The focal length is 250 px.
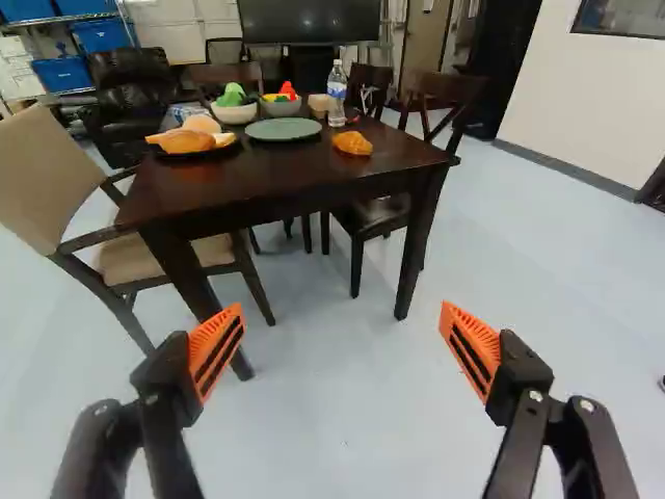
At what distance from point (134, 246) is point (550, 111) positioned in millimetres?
3453

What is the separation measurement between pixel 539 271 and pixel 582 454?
1601mm

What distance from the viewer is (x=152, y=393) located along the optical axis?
102 millimetres

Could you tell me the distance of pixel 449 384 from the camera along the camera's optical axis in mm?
892

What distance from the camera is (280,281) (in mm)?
1263

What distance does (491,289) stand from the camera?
1.243 meters

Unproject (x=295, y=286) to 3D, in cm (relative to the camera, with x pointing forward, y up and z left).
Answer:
(123.6, -13.2, 23.7)

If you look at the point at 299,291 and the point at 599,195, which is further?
the point at 599,195

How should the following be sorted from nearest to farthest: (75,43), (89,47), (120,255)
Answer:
1. (120,255)
2. (89,47)
3. (75,43)

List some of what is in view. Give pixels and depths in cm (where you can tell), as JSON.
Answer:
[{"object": "dark wood table", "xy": [296, 187], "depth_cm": 53.6}, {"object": "croissant", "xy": [352, 142], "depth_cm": 66.3}, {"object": "water bottle", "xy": [337, 96]}, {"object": "empty green plate", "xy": [283, 130], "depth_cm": 83.5}]

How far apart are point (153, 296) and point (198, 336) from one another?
4.366 ft

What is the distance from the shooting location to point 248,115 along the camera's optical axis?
91.0cm

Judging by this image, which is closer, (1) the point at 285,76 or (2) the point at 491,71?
(2) the point at 491,71

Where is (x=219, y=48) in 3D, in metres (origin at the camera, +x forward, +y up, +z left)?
(2.507, 2.184, 1.274)

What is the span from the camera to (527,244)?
1.529 meters

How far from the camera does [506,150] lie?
2.867m

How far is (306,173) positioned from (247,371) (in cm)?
70.4

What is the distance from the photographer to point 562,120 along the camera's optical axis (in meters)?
2.312
